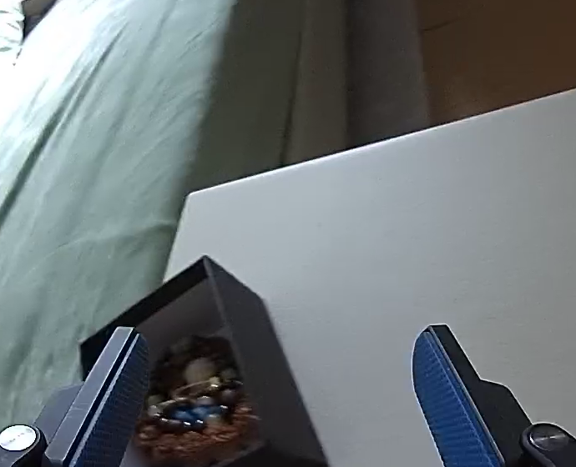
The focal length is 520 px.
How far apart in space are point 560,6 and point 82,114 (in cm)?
92.0

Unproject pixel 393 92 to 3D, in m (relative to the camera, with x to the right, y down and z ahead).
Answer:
(0.216, -0.284, 1.006)

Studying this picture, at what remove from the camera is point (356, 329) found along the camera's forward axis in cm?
26.8

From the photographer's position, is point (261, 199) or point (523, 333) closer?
point (523, 333)

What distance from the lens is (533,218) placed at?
243 mm

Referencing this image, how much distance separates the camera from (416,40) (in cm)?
105.3

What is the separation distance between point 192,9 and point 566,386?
2.144ft

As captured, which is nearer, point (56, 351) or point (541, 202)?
point (541, 202)

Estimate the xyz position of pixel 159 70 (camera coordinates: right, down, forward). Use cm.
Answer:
(-16.0, -20.1, 60.3)

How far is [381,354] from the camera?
25.4cm

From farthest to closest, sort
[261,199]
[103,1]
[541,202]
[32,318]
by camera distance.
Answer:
1. [103,1]
2. [32,318]
3. [261,199]
4. [541,202]

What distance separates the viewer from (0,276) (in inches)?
21.14

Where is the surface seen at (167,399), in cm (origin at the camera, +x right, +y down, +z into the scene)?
(-6.7, 9.3, 27.2)

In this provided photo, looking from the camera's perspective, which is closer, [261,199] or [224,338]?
[224,338]

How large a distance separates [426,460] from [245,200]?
22.4 centimetres

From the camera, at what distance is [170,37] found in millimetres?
644

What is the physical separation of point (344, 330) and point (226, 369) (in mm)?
66

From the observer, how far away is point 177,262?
37.5cm

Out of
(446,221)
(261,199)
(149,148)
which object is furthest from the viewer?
(149,148)

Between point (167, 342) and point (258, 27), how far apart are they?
0.499m

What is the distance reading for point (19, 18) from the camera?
1.357 meters

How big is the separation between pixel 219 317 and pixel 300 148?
412 millimetres

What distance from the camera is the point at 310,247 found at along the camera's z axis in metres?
0.315
